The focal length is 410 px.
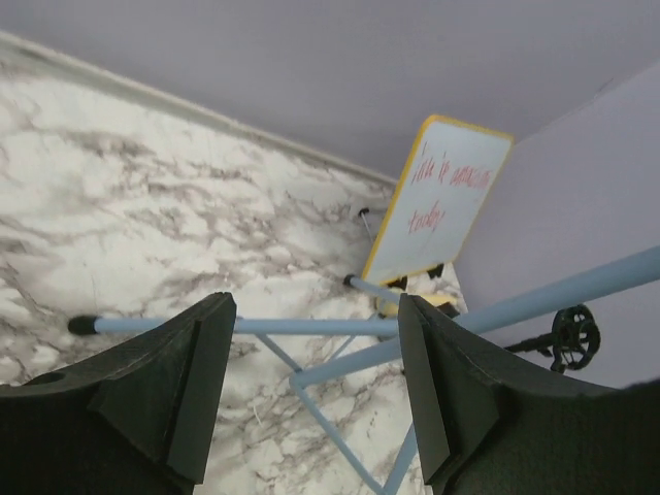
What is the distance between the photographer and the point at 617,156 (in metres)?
0.751

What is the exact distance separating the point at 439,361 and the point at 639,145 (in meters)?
0.855

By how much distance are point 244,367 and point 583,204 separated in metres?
0.708

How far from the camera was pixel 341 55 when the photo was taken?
0.556m

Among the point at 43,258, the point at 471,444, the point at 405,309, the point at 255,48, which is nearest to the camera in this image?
the point at 471,444

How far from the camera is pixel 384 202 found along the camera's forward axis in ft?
2.746

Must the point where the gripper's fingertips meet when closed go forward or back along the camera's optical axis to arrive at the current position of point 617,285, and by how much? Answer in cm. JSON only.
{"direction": "forward", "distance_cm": 9.7}

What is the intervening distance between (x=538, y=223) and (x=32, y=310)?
2.817 ft

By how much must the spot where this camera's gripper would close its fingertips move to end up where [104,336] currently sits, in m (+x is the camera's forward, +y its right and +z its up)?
(0.233, -0.212, -0.061)

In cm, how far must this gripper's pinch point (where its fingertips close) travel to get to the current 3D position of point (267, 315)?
38.8

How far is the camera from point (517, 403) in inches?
2.19

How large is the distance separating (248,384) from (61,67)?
0.429 meters

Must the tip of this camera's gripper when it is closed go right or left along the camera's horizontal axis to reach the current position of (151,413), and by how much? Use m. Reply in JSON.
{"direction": "left", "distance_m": 0.031}

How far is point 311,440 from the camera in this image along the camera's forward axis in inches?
19.36

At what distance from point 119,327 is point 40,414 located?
350 millimetres

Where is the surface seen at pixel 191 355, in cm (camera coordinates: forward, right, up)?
(10.4, -3.7, -2.7)

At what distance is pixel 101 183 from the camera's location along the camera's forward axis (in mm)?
443

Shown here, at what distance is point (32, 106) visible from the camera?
42.6 cm

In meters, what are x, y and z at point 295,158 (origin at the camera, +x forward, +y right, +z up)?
(0.698, -0.066, 0.163)

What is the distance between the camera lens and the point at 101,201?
43.5cm

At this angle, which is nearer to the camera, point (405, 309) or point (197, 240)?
point (405, 309)

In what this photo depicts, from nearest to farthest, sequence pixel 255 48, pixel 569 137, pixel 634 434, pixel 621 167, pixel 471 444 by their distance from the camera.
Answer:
pixel 634 434, pixel 471 444, pixel 255 48, pixel 621 167, pixel 569 137

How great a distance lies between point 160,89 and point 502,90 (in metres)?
0.554

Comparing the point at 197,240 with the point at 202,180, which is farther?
the point at 202,180

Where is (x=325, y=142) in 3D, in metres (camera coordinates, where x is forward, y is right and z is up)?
(0.737, -0.015, 0.200)

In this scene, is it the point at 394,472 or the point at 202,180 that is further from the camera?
the point at 202,180

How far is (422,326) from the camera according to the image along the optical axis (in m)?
0.112
